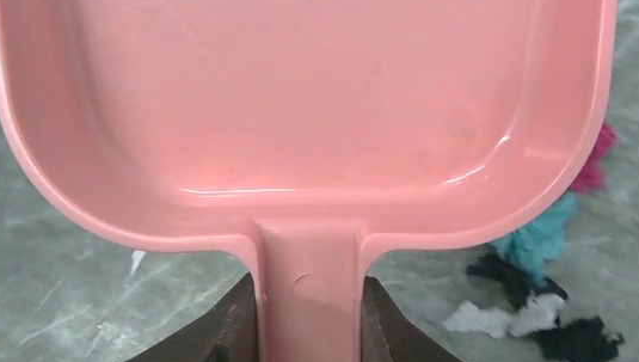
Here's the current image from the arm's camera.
Query: Check which of pixel (87, 57) and pixel (372, 327) is farther from the camera.
Result: Pixel (87, 57), by depth.
Query: what depth is pixel (430, 349) at
Result: Approximately 3.5 in.
Query: Which is nearer in depth, pixel (481, 281) or pixel (370, 323)?
Result: Pretty sure it's pixel (370, 323).
Query: What distance separates pixel (481, 281) from pixel (370, 323)?
Result: 9.3 in
Query: Camera-wise, pixel (394, 135) or pixel (498, 327), which is closer?
Result: Pixel (394, 135) is closer to the camera.
Query: Length of the straight line joining pixel (87, 57) and pixel (498, 327)?
Result: ~10.8 in
